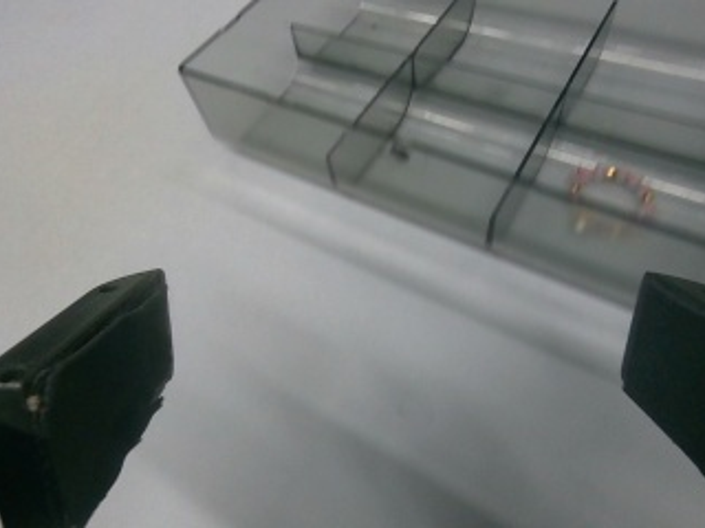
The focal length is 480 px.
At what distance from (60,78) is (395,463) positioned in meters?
0.264

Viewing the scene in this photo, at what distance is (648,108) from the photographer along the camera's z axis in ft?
0.611

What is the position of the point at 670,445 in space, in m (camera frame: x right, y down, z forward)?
(0.084, 0.048, 0.126)

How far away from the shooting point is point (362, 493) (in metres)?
0.130

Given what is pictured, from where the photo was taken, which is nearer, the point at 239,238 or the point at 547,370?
the point at 547,370

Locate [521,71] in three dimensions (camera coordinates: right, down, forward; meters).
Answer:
(0.073, -0.083, 0.207)

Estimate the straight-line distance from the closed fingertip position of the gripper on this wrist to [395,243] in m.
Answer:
0.061

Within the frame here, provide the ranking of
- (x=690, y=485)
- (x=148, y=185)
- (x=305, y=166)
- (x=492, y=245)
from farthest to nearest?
(x=148, y=185) → (x=305, y=166) → (x=492, y=245) → (x=690, y=485)

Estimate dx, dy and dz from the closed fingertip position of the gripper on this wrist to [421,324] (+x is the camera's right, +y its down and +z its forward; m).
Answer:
(0.015, 0.013, 0.041)

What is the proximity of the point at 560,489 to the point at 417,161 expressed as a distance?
9.6 centimetres

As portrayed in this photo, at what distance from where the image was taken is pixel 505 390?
0.139 meters

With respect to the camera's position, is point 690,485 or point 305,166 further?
point 305,166

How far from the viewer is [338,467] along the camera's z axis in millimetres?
135

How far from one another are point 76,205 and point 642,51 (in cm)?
24.5

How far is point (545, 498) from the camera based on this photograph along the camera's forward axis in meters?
0.124

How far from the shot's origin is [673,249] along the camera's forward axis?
0.112 meters

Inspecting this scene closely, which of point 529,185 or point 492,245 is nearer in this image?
point 529,185

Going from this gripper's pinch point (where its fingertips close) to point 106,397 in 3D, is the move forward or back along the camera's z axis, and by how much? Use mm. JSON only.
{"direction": "back", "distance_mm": 46}

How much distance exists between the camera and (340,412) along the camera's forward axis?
5.61 inches

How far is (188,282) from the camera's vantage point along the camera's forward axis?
175 mm

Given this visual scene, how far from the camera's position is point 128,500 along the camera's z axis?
0.138m

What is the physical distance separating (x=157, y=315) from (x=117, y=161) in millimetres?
164

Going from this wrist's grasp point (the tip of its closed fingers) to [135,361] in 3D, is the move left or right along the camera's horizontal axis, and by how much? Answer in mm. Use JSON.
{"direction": "left", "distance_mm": 41}

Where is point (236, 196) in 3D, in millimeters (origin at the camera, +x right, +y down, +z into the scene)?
(-47, -27, 194)

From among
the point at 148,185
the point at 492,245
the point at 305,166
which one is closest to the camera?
the point at 492,245

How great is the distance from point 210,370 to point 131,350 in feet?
0.284
